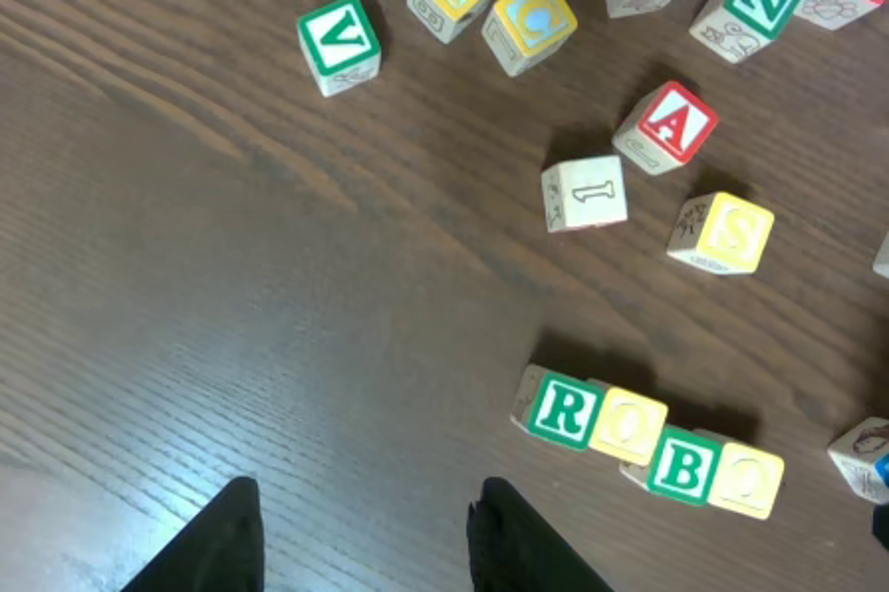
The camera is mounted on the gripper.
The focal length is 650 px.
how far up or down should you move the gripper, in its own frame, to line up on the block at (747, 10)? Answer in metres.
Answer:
It's 0.056 m up.
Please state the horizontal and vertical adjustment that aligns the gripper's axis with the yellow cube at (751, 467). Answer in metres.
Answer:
Move 0.180 m right and 0.133 m down.
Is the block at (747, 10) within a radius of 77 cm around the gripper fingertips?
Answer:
yes
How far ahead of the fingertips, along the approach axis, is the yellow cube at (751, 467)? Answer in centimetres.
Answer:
Around 15.8 cm to go.
